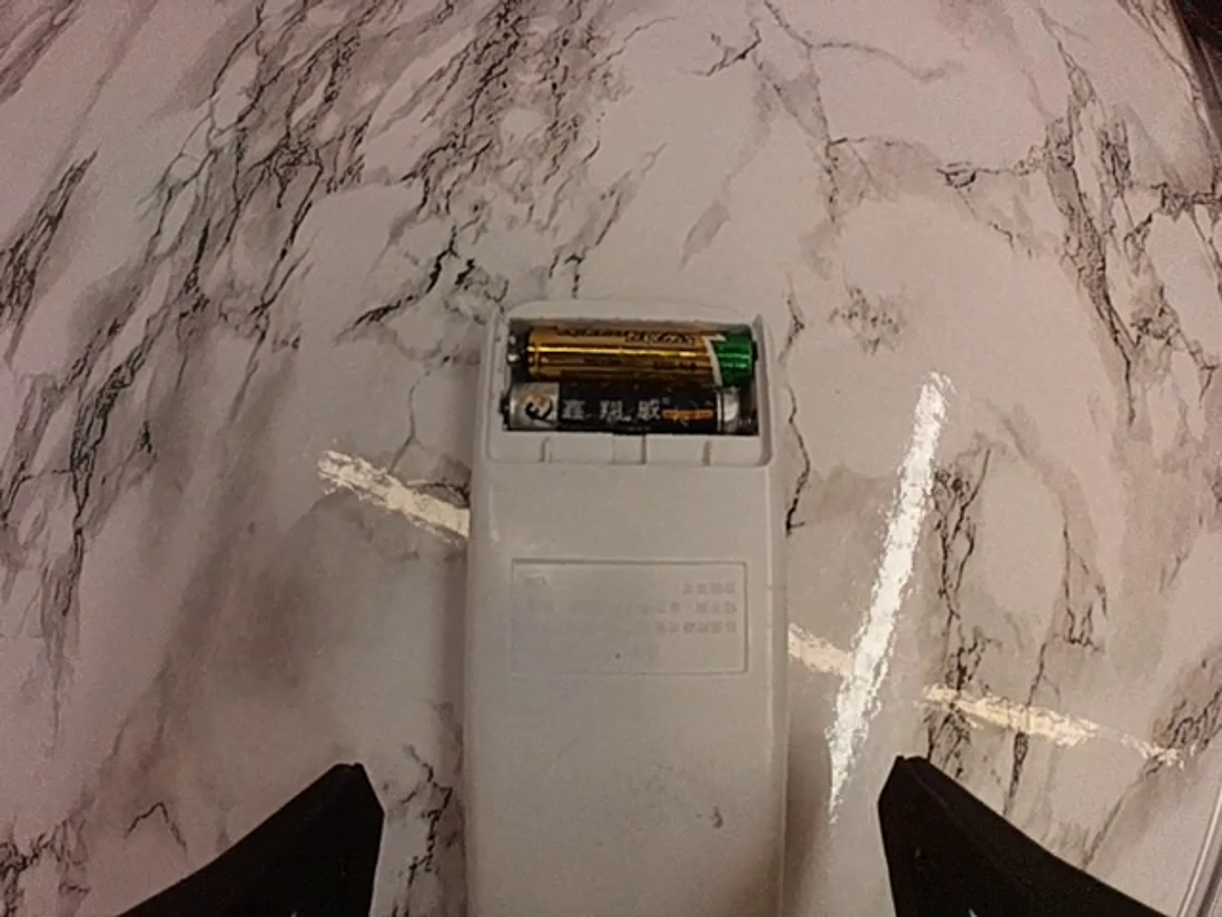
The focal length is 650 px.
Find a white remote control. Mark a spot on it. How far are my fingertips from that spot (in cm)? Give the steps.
Where the fingertips would meet: pixel (629, 807), depth ≈ 9.3 cm
White remote control: pixel (627, 650), depth ≈ 10.1 cm
Forward = object depth - fingertip depth = 10.1 - 9.3 = 0.8 cm
Right of the fingertips ≈ 0.0 cm
Down from the fingertips ≈ -2.5 cm
Distance = √(forward² + right² + down²) = √(0.8² + 0.0² + (-2.5)²) = 2.6 cm
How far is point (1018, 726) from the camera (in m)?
0.11
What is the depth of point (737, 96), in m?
0.15
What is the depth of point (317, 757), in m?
0.11
